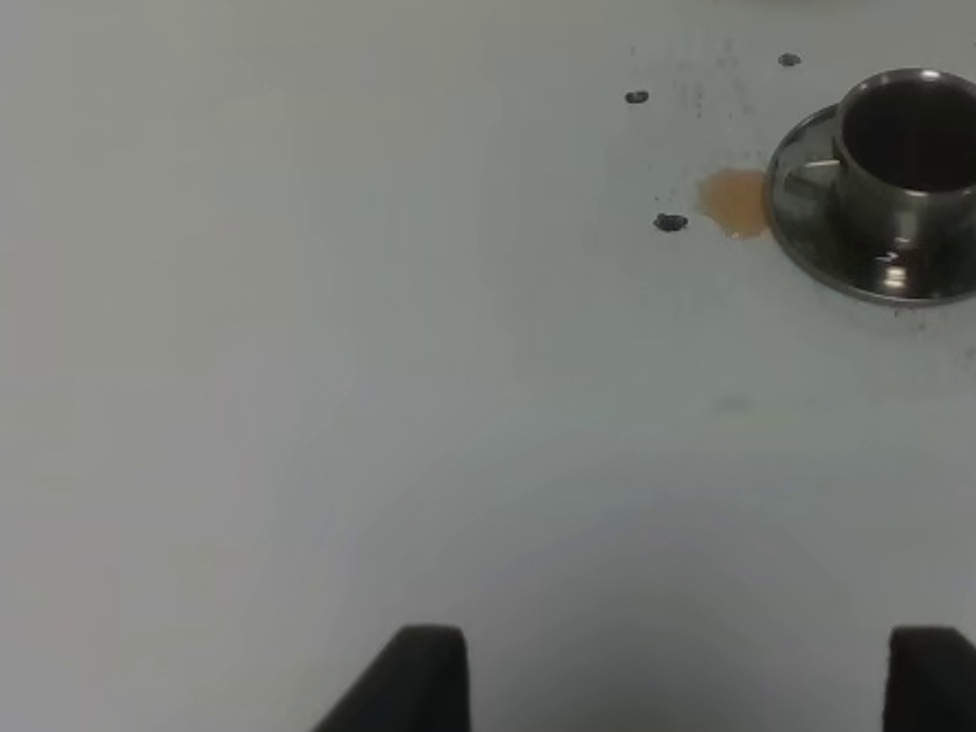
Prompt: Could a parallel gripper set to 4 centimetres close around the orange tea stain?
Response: yes

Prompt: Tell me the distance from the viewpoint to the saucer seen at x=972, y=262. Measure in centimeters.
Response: 43.6 centimetres or so.

